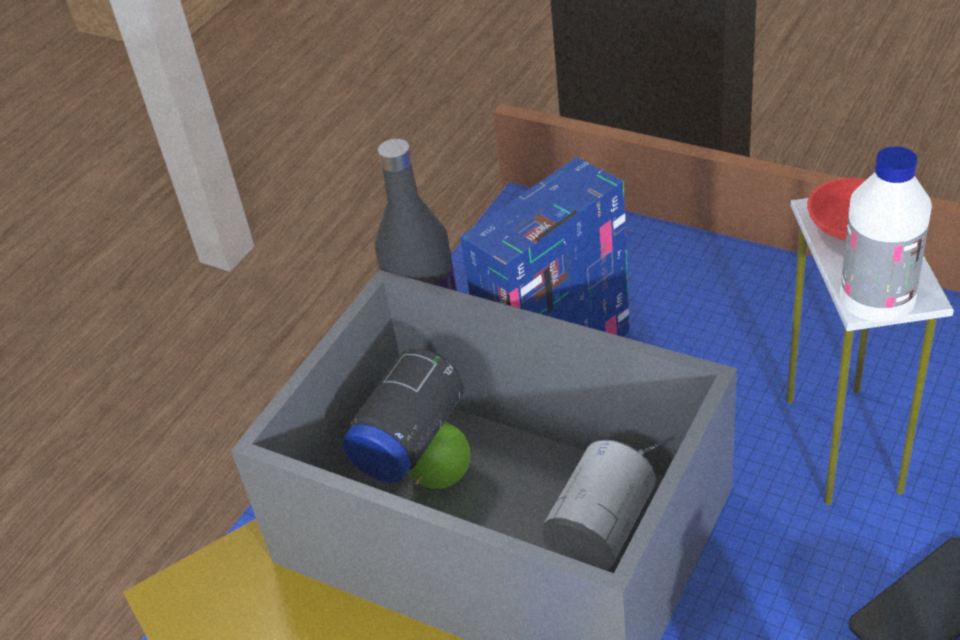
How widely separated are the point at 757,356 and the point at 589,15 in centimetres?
102.6

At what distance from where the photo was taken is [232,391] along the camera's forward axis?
2.641m

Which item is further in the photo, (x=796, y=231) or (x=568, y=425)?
(x=796, y=231)

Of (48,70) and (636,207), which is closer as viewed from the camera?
(636,207)

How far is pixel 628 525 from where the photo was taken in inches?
46.81

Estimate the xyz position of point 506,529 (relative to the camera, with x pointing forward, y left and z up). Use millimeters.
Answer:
(1254, -26, -206)

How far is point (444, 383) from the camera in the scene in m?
1.232

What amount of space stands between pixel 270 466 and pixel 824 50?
8.433 feet

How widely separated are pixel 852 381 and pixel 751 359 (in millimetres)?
108

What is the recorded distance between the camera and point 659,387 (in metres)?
1.195

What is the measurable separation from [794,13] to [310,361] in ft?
8.551

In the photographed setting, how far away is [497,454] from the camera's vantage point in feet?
4.349

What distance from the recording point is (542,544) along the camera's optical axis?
1.237 meters

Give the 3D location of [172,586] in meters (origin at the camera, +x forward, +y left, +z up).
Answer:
(1.253, 0.302, -0.262)

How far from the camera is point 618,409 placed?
4.087 feet

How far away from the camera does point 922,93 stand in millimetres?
3127

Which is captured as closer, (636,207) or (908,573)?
(908,573)
